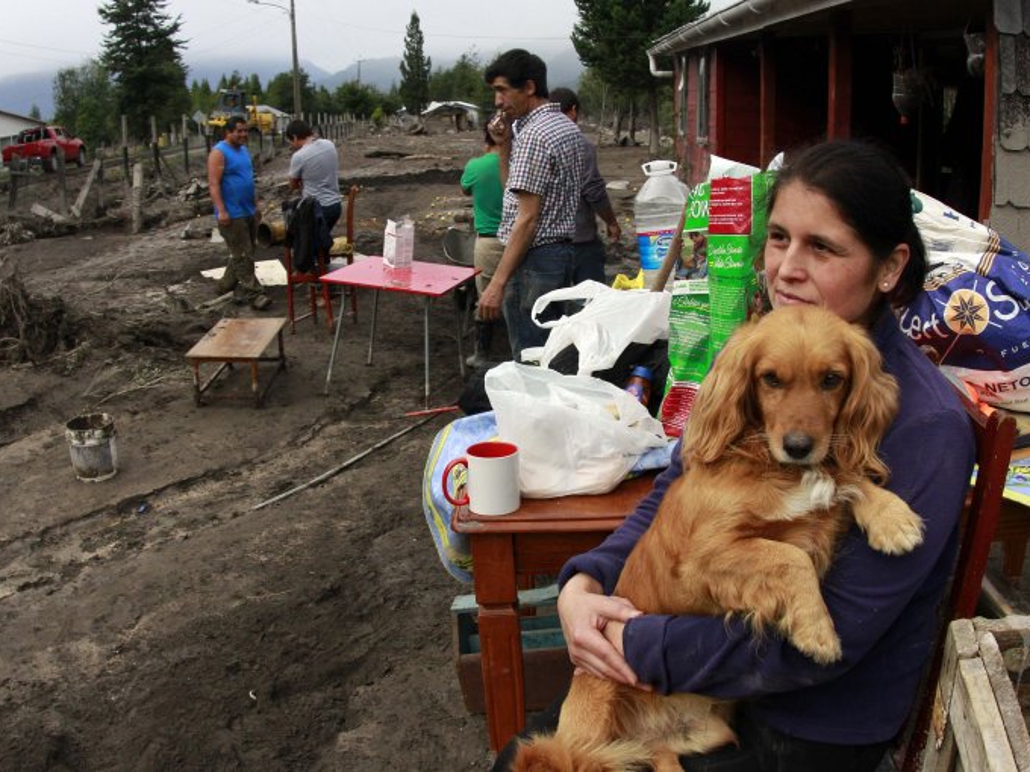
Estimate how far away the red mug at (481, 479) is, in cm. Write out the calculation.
Edge pixels: (441, 480), (518, 480)
Actual span ≈ 21.3 cm
Span in pixels = 518 - 441 = 77 px
Focal length ≈ 940 px
Depth = focal length · actual span / span in pixels = 940 · 21.3 / 77 = 260.0 cm
